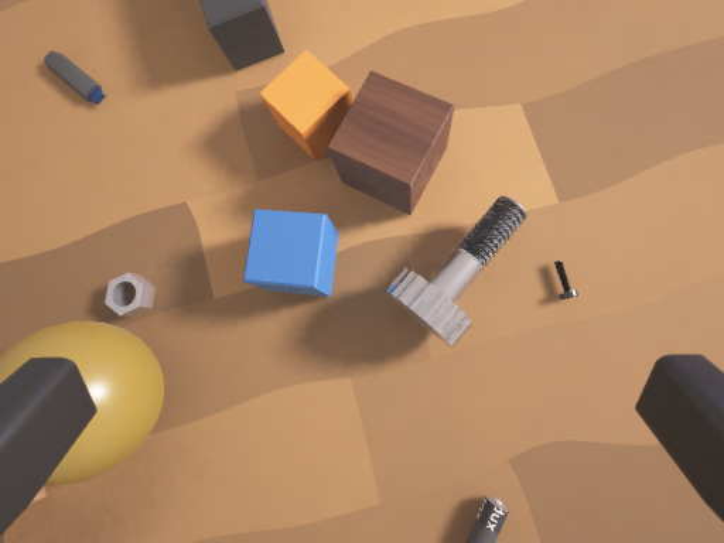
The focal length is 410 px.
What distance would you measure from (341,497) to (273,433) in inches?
1.70

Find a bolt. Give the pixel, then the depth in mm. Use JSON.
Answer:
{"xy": [457, 273], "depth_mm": 174}

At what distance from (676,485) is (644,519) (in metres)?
0.020

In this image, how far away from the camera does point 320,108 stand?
0.628 feet

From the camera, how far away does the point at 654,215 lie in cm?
19.4

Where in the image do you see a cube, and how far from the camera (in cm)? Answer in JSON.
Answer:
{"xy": [390, 142], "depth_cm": 17.3}

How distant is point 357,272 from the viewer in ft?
0.678

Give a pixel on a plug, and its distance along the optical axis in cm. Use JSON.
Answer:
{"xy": [74, 77], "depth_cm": 24.0}

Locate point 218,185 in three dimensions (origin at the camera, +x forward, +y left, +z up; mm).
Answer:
(224, 78, 47)

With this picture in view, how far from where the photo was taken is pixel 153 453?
203 mm

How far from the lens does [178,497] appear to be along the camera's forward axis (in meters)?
0.198

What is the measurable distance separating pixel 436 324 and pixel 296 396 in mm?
82

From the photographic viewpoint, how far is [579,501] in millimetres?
178

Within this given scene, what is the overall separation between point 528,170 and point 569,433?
12.5 cm

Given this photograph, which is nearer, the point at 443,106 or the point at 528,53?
the point at 443,106

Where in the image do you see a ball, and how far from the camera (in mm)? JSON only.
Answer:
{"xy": [112, 386], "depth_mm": 159}

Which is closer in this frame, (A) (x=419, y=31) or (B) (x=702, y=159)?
(B) (x=702, y=159)

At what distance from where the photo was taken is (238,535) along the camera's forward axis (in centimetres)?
19.2

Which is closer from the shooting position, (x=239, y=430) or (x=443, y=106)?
(x=443, y=106)

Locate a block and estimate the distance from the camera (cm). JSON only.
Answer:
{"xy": [292, 252], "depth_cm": 17.8}

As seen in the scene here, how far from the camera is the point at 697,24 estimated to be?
207 millimetres

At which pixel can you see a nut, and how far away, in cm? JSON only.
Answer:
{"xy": [120, 293], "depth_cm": 21.5}

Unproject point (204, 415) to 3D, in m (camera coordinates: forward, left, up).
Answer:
(0.204, 0.078, -0.071)
